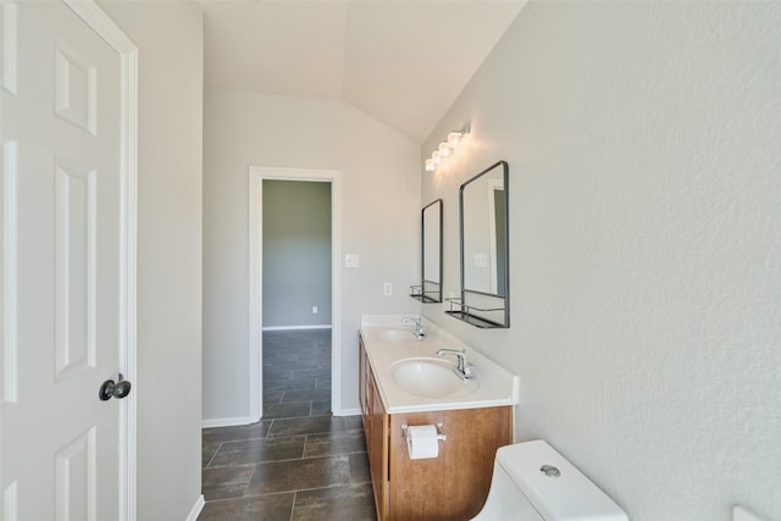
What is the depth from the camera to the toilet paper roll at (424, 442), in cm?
114.2
